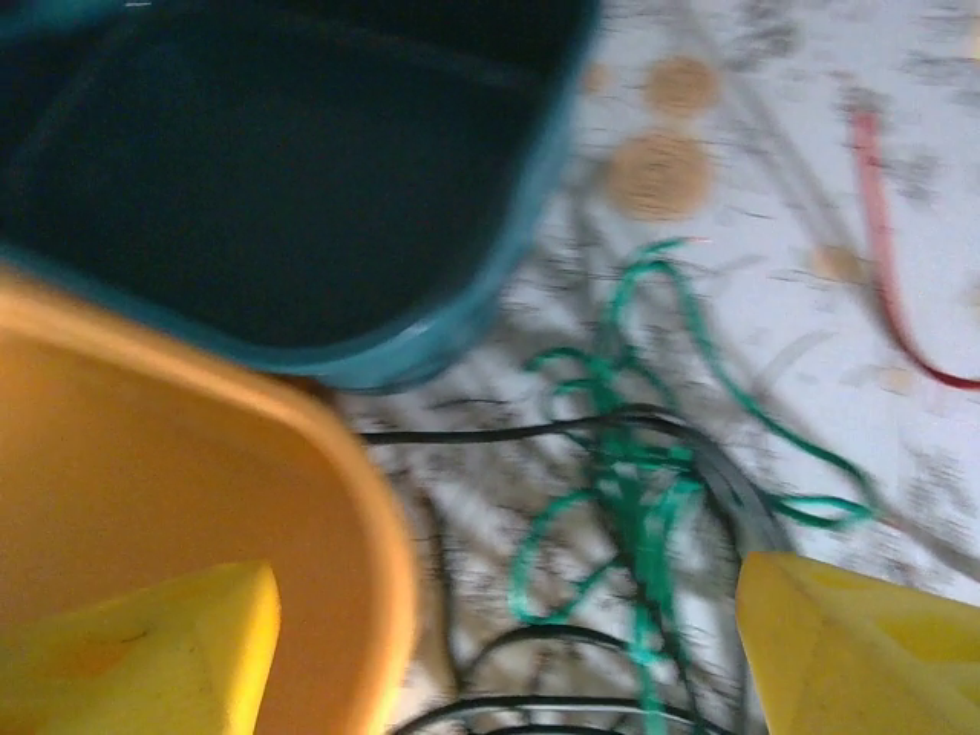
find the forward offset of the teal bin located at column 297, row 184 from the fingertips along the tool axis Approximately 16.9 cm.
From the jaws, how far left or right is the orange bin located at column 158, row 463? It comes to 11.6 cm left.
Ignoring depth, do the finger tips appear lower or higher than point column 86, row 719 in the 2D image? The finger tips are higher in the 2D image.
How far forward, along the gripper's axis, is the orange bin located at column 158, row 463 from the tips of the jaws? 9.6 cm.
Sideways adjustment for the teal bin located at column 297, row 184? About 7.9 cm left.
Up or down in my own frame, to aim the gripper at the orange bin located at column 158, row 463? Move down.
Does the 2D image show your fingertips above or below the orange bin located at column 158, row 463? The fingertips appear below the orange bin located at column 158, row 463 in the 2D image.
